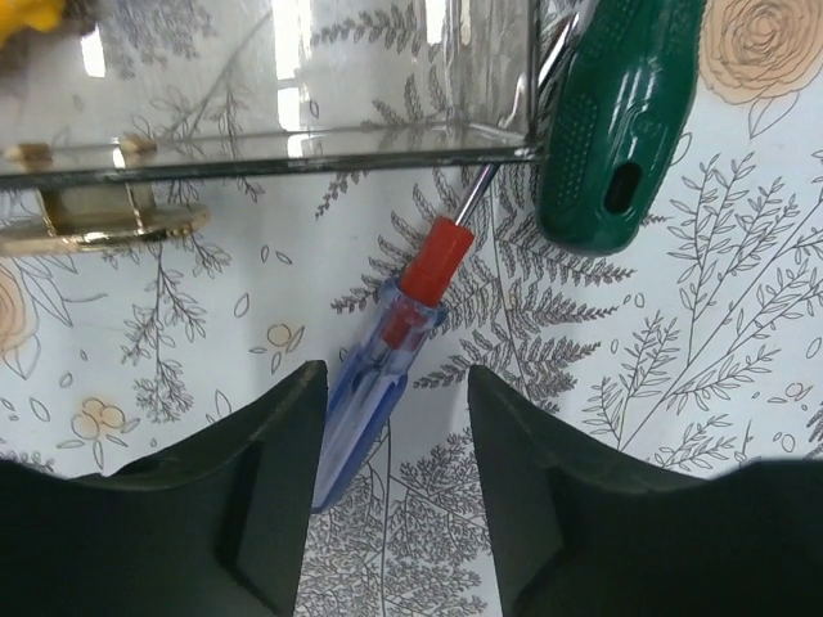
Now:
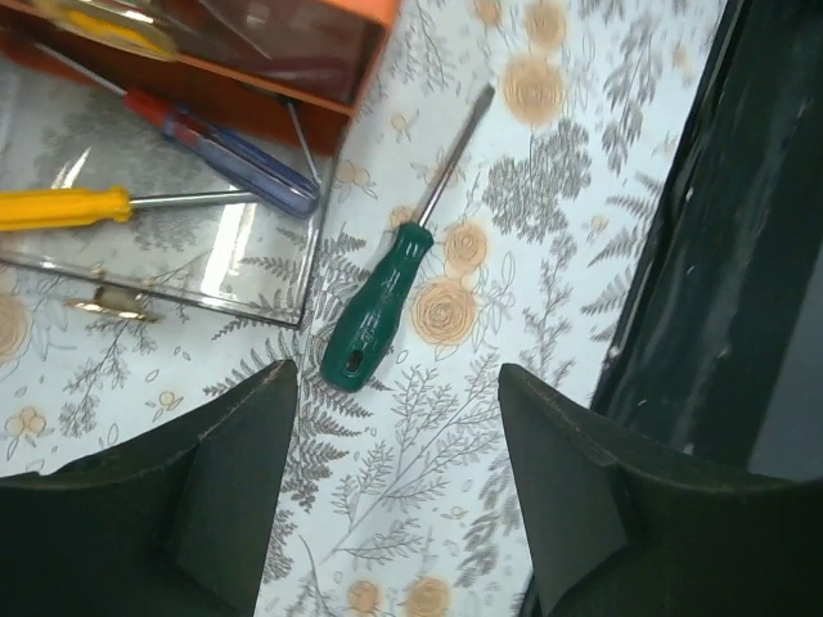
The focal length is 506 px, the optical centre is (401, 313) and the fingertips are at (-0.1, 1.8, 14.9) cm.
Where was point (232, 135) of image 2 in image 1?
out of view
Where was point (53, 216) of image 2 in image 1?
out of view
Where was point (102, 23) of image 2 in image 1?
out of view
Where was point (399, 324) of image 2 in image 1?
[697, 78]
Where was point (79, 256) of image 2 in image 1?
[20, 130]
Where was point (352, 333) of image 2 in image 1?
[602, 130]
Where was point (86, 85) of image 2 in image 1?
out of view
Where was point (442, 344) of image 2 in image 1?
[764, 98]
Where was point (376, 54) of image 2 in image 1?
out of view
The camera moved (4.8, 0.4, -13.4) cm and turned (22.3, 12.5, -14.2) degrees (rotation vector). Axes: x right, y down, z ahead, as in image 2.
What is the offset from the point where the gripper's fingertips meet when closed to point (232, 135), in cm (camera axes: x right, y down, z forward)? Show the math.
Match in image 1: out of view, so can't triangulate
Estimated depth ≈ 24.5 cm
Right of the camera = (x − centre x) × depth / focal length = (232 − 401) × 24.5 / 506 = -8.2 cm
Down from the camera = (y − centre y) × depth / focal length = (135 − 313) × 24.5 / 506 = -8.6 cm
Offset = (right, down, depth) − fingertips = (-8.2, -8.6, 24.5) − (-0.1, 1.8, 14.9) = (-8.1, -10.4, 9.6) cm
Between the fingers? no
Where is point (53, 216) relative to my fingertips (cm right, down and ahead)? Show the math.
Match in image 1: out of view, so can't triangulate
Estimated depth ≈ 23.2 cm
Right of the camera ≈ -16.2 cm
Down from the camera ≈ -4.5 cm
Offset = (right, down, depth) − fingertips = (-16.2, -4.5, 23.2) − (-0.1, 1.8, 14.9) = (-16.1, -6.3, 8.3) cm
Between the fingers? no
